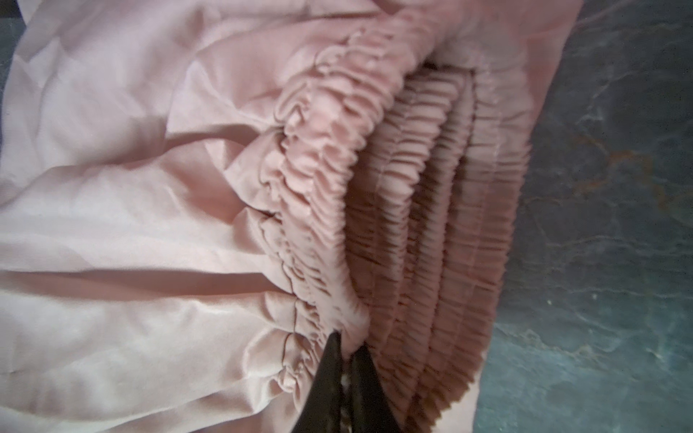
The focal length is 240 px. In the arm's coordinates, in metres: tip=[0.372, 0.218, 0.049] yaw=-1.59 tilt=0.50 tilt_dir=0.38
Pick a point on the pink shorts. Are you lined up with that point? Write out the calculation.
Pink shorts: at (150, 224)
Spot straight below the gripper: (351, 315)
Offset right in the image ≈ -0.097 m
Offset up in the image ≈ 0.043 m
Image right, in the arm's axes = (cos(yaw), sin(yaw)) = (cos(-1.59), sin(-1.59)) = (-0.019, -1.000)
Image up, in the arm's axes = (-sin(yaw), cos(yaw)) = (1.000, -0.019)
Move = offset right · image right + offset up · image up = -0.097 · (-0.019, -1.000) + 0.043 · (1.000, -0.019) = (0.045, 0.096) m
Goal = tip + move = (0.372, 0.218) + (0.045, 0.096) = (0.417, 0.314) m
Distance to move = √(0.045² + 0.096²) = 0.106 m
Lined up (within 0.02 m)? 0.106 ≥ 0.02, so no
